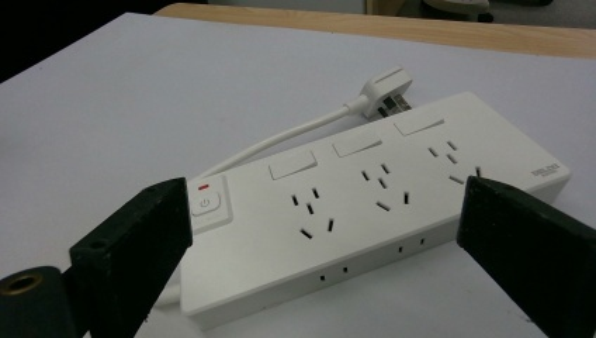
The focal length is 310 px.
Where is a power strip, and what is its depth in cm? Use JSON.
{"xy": [325, 210], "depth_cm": 16.9}
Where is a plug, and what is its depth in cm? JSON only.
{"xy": [385, 88], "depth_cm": 22.1}
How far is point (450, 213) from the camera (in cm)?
15.6
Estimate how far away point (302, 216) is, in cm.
16.9
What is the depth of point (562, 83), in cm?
23.9
